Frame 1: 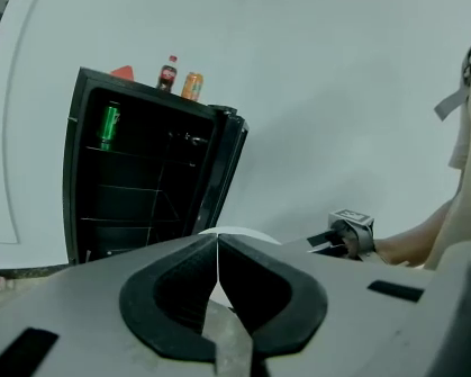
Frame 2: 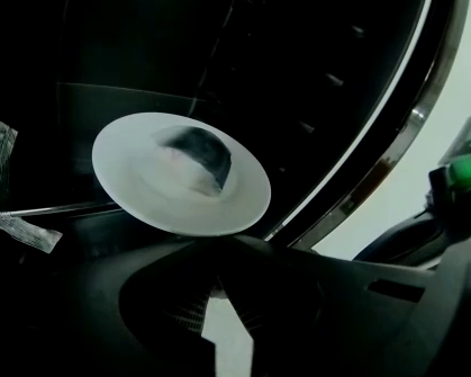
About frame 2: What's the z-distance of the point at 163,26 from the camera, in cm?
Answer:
17.5
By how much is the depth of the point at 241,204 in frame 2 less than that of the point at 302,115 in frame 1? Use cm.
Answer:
50.2
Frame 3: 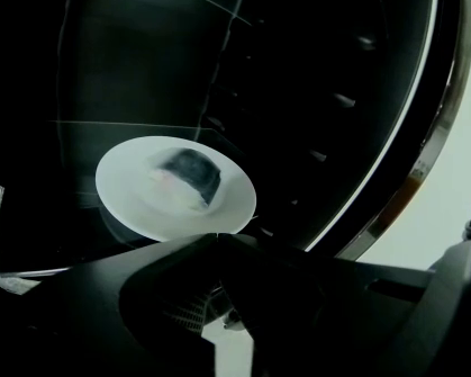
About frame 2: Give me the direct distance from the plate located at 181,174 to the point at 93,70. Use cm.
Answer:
23.4
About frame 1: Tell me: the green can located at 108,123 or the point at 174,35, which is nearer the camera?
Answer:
green can located at 108,123
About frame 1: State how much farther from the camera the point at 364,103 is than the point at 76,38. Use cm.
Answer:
23.9
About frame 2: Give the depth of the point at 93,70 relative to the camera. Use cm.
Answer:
16.2
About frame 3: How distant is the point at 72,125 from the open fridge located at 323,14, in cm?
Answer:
38.9
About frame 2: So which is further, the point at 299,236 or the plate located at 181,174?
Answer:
point at 299,236
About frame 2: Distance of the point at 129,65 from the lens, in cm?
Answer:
19.2
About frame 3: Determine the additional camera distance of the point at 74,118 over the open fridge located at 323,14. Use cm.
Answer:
4.5
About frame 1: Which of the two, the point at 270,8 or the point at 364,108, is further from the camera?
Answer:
point at 270,8
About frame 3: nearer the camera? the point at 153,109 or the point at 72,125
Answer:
point at 72,125
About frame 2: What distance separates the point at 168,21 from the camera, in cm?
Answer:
17.2
